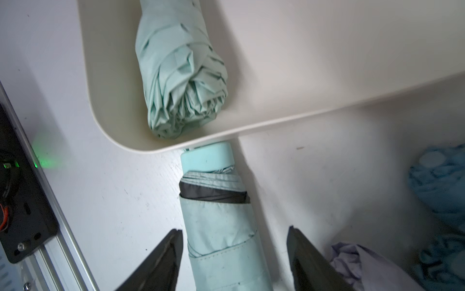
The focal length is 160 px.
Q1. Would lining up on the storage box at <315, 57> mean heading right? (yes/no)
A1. yes

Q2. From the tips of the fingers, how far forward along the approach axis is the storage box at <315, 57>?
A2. 12.6 centimetres in the pointing direction.

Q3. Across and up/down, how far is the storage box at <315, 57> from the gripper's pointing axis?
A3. Shift 8.4 centimetres right and 8.7 centimetres up.

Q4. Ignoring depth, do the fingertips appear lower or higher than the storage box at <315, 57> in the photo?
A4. The fingertips are lower in the photo.

